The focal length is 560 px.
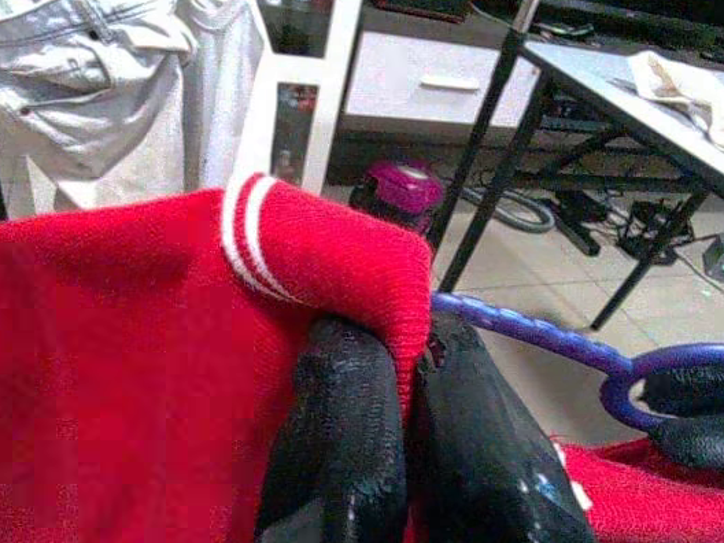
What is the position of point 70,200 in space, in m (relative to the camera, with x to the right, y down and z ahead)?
(-0.331, -0.080, 0.629)

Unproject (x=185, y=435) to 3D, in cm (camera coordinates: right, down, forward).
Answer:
(-3.4, 3.2, 10.7)

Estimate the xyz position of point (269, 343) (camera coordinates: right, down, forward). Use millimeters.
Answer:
(-15, 12, 93)

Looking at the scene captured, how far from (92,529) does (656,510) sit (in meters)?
0.126

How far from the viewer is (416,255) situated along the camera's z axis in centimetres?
7.7

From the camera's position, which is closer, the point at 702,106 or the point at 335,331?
the point at 335,331

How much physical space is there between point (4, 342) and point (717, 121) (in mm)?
865

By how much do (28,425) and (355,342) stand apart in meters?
0.092

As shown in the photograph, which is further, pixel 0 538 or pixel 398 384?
pixel 0 538

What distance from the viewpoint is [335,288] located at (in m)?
0.077

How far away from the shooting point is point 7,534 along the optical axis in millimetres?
130

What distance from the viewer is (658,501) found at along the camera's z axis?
0.361ft

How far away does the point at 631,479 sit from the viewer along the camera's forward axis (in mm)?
114

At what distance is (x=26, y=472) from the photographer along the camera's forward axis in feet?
0.415

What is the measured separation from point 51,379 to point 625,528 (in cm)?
11.9

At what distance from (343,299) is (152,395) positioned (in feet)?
0.192

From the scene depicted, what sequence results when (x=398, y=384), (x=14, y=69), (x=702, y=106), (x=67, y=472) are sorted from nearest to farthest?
(x=398, y=384) → (x=67, y=472) → (x=14, y=69) → (x=702, y=106)

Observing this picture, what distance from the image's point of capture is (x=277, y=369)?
0.094 m

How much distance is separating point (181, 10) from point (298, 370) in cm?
60.1

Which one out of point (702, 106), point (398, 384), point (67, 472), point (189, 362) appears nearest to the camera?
point (398, 384)

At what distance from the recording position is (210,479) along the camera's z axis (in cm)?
10.7

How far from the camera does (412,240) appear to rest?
79mm

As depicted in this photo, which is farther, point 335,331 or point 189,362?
point 189,362
